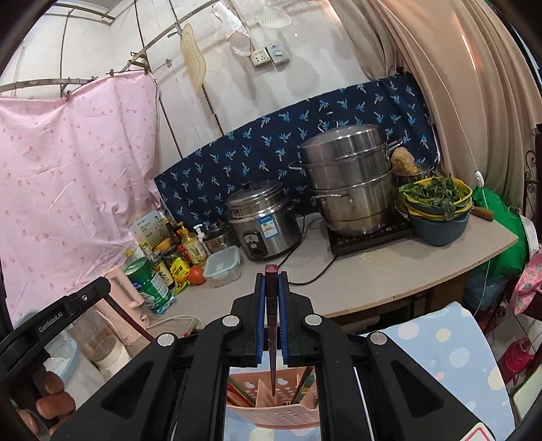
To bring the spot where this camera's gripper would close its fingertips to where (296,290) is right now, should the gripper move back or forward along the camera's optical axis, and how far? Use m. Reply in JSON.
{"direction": "forward", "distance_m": 0.460}

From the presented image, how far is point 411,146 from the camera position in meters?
0.71

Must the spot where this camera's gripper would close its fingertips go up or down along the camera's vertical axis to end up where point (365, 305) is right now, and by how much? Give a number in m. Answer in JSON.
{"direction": "down", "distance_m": 0.148}

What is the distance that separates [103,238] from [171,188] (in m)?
0.49

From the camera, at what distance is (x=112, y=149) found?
0.74 metres

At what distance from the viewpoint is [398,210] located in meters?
0.68

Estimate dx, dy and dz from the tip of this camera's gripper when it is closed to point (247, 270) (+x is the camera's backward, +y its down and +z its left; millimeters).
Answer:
(-667, 129, 98)

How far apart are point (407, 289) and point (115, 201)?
1.17 metres

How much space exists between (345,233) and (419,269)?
0.885 feet

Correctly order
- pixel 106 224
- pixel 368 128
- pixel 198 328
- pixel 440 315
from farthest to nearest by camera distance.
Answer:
pixel 106 224 → pixel 198 328 → pixel 368 128 → pixel 440 315

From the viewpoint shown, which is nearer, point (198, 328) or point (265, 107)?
point (198, 328)

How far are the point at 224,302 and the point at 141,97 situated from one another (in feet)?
3.76

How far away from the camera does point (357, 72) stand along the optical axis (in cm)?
78.1

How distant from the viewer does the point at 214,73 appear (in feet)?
2.84

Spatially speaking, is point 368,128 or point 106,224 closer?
point 368,128

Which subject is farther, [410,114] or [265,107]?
[265,107]

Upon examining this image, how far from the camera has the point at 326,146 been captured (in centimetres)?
52.6

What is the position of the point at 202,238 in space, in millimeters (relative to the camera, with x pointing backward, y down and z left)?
(-1026, 54, 355)

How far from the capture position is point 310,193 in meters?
1.01

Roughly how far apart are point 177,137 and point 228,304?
0.95 m

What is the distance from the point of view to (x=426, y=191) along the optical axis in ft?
1.51

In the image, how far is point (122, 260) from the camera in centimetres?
78.0

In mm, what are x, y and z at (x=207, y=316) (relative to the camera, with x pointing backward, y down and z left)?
(-612, 286, 211)

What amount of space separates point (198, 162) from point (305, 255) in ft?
2.26

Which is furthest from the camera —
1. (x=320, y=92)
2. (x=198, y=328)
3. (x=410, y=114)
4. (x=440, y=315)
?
(x=320, y=92)

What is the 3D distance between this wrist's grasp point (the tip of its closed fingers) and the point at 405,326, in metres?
0.41

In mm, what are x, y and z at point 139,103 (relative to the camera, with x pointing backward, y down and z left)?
(-834, -689, 737)
